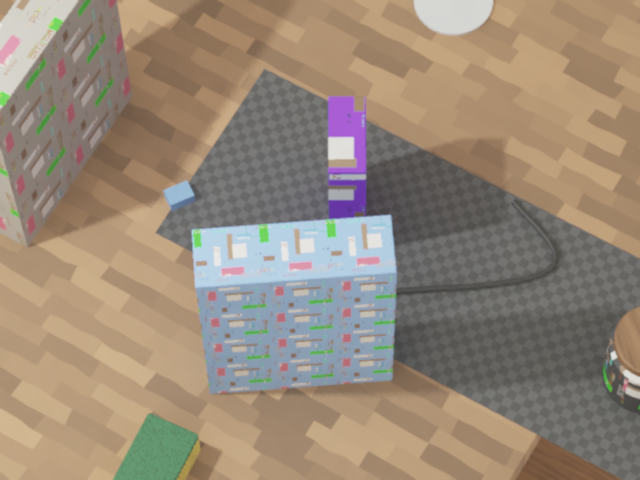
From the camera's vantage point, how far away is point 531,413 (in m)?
2.555

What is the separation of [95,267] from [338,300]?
354 mm

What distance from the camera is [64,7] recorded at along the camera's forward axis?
243.0 cm

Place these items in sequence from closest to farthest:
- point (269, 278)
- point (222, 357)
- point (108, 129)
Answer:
1. point (269, 278)
2. point (222, 357)
3. point (108, 129)

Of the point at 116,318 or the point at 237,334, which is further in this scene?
the point at 116,318

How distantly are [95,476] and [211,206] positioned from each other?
317 mm

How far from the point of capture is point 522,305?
2.605 metres

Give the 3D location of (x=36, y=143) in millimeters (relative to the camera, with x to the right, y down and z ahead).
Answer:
(-280, -95, 2515)

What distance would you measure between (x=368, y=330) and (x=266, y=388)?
16.6 centimetres

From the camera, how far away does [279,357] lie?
2.493m

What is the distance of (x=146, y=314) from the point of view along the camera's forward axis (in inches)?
102.58

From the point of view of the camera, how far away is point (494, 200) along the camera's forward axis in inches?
104.54

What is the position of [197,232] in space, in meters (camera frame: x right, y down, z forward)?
(-0.113, -0.007, 2.349)

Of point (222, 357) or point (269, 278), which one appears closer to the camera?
point (269, 278)

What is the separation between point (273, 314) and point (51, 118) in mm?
317

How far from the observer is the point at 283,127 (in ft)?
8.838

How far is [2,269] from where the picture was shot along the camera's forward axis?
8.623 feet

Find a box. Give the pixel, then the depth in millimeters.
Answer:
[296, 303], 2377 millimeters
